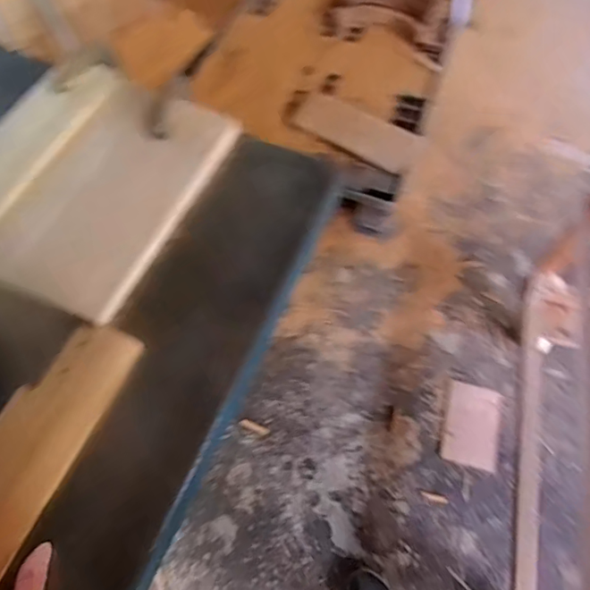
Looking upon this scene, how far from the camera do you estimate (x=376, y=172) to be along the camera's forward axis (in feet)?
5.28

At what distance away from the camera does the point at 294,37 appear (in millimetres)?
2044

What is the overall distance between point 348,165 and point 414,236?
0.34 metres

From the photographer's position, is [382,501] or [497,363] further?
[497,363]

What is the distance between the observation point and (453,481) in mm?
1368

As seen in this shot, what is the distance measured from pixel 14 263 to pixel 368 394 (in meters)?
1.09

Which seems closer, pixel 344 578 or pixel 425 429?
pixel 344 578

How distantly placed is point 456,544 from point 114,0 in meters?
1.92

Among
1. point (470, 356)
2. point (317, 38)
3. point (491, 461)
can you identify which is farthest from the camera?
point (317, 38)

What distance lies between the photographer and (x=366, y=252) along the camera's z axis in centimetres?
165.6

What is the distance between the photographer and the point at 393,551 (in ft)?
4.23

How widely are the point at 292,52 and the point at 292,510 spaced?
5.671ft

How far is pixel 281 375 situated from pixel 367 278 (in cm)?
42.5

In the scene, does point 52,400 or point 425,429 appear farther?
point 425,429

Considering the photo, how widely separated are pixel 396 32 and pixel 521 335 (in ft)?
4.12

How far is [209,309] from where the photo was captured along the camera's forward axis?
0.58 meters

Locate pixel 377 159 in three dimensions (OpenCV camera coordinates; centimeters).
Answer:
(29.4, -48.2, 180.9)

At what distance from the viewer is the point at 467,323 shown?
159.3cm

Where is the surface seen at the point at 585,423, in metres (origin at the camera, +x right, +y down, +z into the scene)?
(0.826, 0.364, 1.443)

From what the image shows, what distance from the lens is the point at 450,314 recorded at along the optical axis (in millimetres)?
1614

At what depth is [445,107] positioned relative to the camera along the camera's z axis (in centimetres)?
191.1

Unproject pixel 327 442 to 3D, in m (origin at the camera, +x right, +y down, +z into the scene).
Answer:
(0.090, 0.403, 1.394)

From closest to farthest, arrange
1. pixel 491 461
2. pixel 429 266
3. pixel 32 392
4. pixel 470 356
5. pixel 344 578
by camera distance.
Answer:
pixel 32 392
pixel 344 578
pixel 491 461
pixel 470 356
pixel 429 266
